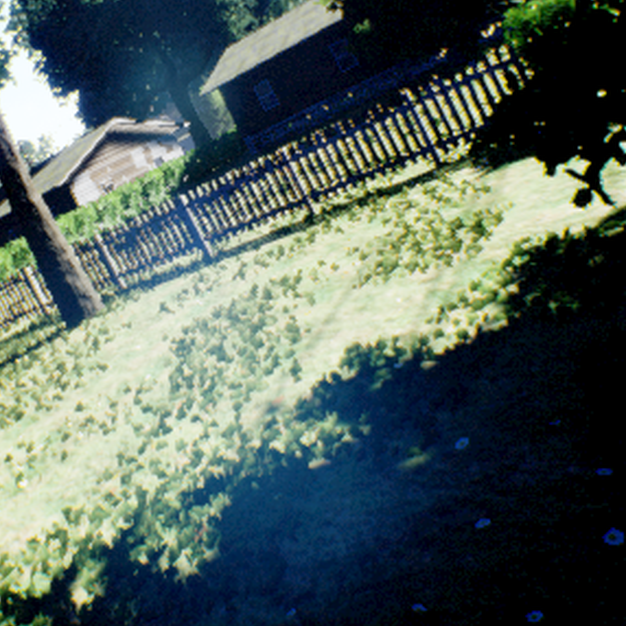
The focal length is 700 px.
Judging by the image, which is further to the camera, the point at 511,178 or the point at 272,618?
the point at 511,178

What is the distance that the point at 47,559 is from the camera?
5.24 m

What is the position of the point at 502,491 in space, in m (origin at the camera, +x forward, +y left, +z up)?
(3.97, -0.89, -0.84)

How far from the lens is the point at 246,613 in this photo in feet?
12.8

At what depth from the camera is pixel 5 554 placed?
18.4ft

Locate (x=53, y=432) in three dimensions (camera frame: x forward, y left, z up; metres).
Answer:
(8.09, 3.01, -1.36)

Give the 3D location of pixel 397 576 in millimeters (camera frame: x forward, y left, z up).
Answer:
(3720, -347, -1187)

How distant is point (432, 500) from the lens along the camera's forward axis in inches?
163

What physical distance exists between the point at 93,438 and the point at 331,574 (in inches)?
162

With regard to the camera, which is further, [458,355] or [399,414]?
[458,355]

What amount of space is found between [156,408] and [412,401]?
302 centimetres

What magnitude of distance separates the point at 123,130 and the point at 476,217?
37.8 metres

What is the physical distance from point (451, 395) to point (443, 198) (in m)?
5.65

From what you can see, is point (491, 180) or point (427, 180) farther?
point (427, 180)

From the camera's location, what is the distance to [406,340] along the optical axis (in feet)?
20.3

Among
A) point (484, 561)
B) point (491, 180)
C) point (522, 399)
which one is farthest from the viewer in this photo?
point (491, 180)

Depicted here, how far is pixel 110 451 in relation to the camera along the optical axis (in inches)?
266

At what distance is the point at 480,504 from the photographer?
13.0 ft

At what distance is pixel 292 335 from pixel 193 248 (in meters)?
7.96

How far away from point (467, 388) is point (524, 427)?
628 millimetres

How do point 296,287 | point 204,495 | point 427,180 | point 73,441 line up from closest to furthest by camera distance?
point 204,495 → point 73,441 → point 296,287 → point 427,180

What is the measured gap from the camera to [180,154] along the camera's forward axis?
45755 millimetres
